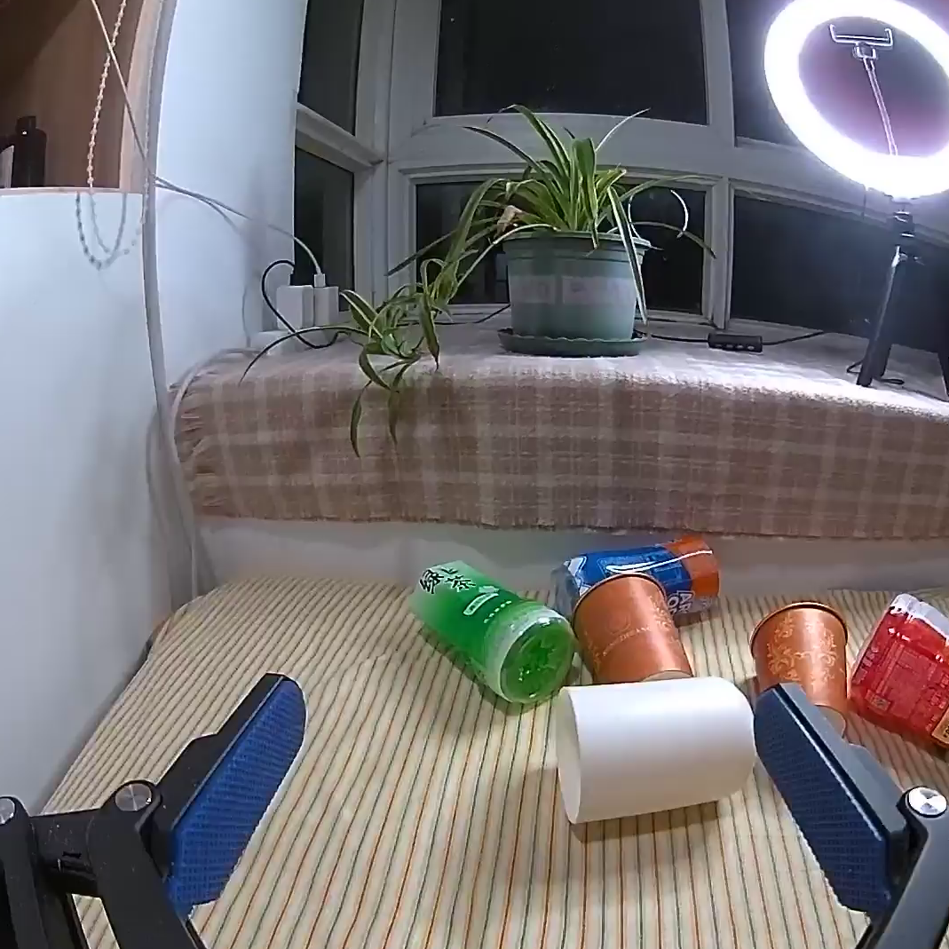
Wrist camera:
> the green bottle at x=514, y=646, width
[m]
0.060 m
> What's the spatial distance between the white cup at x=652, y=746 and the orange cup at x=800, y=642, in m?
0.143 m
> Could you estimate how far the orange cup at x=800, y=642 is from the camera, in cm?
31.8 cm
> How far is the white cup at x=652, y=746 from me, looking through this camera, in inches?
9.6 in
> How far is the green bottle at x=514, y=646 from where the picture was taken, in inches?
13.1 in
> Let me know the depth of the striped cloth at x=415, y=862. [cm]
24.5 cm
